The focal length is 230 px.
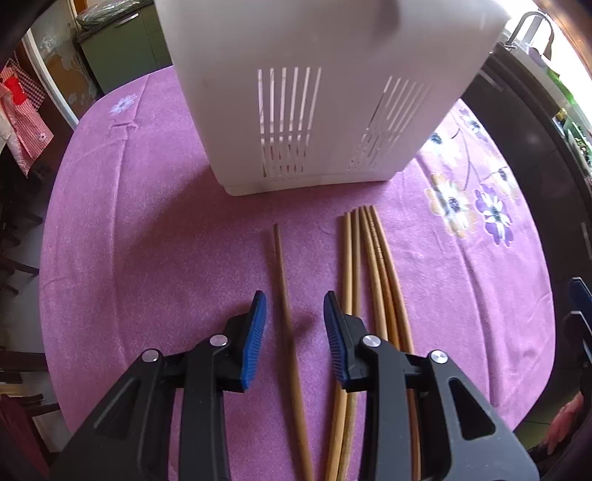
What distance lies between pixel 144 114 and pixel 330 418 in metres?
0.322

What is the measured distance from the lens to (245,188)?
14.5cm

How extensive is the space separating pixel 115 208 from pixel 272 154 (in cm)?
14.0

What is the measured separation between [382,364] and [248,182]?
0.401 feet

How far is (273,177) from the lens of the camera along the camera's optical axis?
13.7cm

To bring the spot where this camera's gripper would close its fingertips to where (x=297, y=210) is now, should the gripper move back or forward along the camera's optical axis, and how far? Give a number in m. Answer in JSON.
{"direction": "forward", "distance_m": 0.023}

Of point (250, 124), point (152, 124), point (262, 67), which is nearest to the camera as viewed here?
point (262, 67)

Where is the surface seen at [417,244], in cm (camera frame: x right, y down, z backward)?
(9.2, 0.2, -15.2)

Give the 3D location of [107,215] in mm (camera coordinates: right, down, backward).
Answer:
(-156, -23, -142)

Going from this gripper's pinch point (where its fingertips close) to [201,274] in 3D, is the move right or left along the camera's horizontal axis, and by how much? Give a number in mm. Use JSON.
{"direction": "left", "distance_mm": 58}

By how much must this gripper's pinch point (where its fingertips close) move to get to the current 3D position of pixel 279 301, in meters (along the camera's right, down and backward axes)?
(-0.009, 0.001, -0.003)

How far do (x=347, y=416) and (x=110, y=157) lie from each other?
0.979 ft

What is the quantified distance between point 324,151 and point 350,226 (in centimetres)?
5.6

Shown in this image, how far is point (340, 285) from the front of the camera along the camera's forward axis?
139mm

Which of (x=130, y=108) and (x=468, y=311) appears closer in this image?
(x=468, y=311)

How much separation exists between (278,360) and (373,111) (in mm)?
144

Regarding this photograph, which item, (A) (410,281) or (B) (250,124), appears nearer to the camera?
(B) (250,124)

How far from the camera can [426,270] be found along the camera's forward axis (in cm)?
14.6

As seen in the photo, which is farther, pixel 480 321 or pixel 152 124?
pixel 152 124

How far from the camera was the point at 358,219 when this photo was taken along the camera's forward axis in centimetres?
15.4

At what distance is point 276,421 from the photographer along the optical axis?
0.356ft

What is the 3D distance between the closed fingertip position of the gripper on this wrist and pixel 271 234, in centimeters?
4.5

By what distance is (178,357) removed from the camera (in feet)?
0.236

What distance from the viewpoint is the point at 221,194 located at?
154 millimetres

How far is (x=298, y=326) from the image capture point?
0.425 feet

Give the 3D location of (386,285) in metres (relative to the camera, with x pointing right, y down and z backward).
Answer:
(0.061, 0.028, -0.139)

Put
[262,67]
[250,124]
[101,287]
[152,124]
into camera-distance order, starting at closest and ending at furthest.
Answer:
[262,67] → [250,124] → [101,287] → [152,124]
